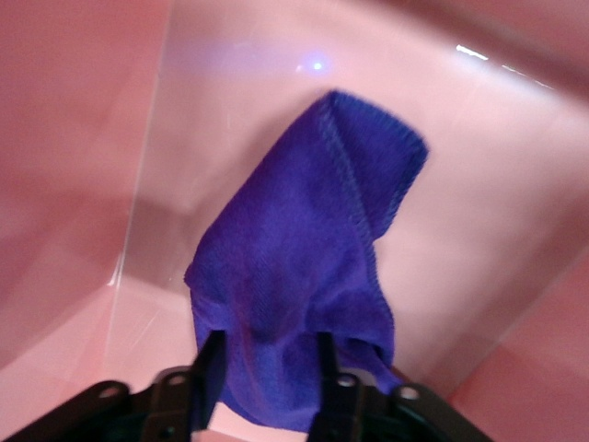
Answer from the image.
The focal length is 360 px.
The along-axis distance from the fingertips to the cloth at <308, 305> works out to 1.8 cm.
